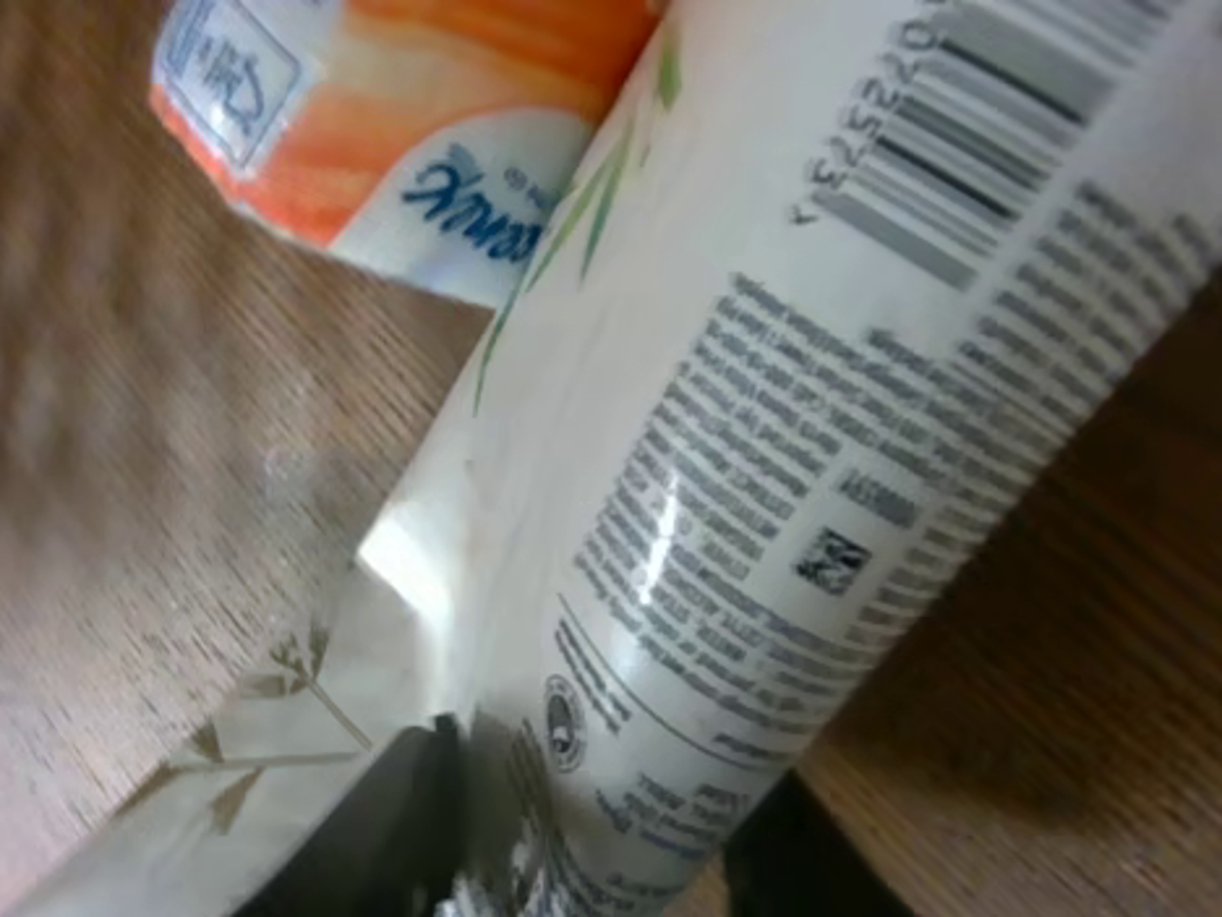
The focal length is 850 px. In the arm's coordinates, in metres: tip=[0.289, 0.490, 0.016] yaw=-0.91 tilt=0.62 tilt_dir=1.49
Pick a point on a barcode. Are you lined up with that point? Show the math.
Barcode: pixel (1006, 92)
Spot straight below the gripper: (570, 778)
Error right in the picture ≈ 0.043 m
Error up in the picture ≈ 0.057 m
Picture right, in the arm's axes = (cos(yaw), sin(yaw)) = (cos(-0.91), sin(-0.91)) = (0.614, -0.790)
Picture up, in the arm's axes = (-sin(yaw), cos(yaw)) = (0.790, 0.614)
Move = error right × picture right + error up × picture up = 0.043 × (0.614, -0.790) + 0.057 × (0.790, 0.614) = (0.071, 0.001) m
Goal = tip + move = (0.289, 0.490) + (0.071, 0.001) = (0.360, 0.491) m
Distance to move = √(0.071² + 0.001²) = 0.071 m
Lined up (within 0.02 m)? 0.071 ≥ 0.02, so no
